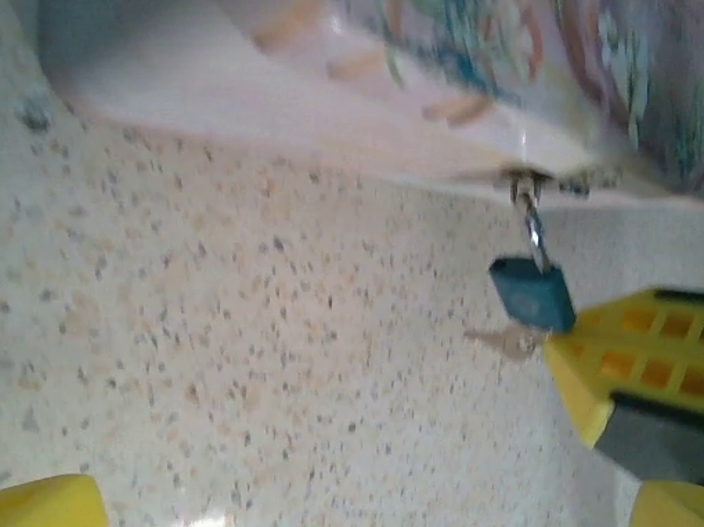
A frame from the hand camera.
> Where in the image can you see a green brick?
I can't find the green brick in this picture.
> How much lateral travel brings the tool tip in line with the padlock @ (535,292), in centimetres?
right: 5.3 cm
